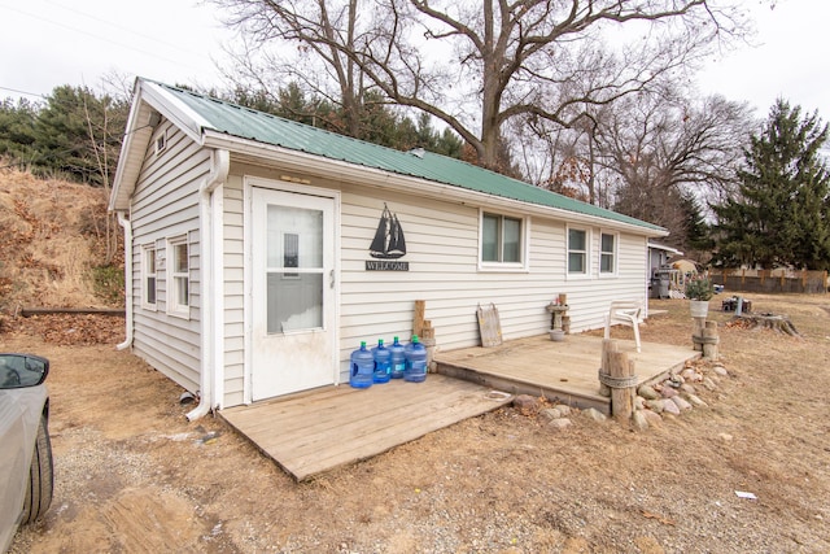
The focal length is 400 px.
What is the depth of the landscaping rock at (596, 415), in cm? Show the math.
Edge pixels: (585, 409), (605, 421)
True span ≈ 22.6 cm
Span in the image = √((605 - 585)² + (421 - 409)²) = 23 px
Distance from the camera = focal length × true span / span in the image = 400 × 22.6 / 23 = 393.0 cm
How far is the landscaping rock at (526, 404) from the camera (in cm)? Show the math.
Edge pixels: (513, 404), (539, 404)
True span ≈ 26.8 cm
Span in the image = 539 - 513 = 26 px
Distance from the camera = focal length × true span / span in the image = 400 × 26.8 / 26 = 412.3 cm
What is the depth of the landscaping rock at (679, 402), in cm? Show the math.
Edge pixels: (674, 395), (688, 410)
True span ≈ 21.0 cm
Span in the image = √((688 - 674)² + (410 - 395)²) = 21 px
Distance from the camera = focal length × true span / span in the image = 400 × 21.0 / 21 = 400.0 cm
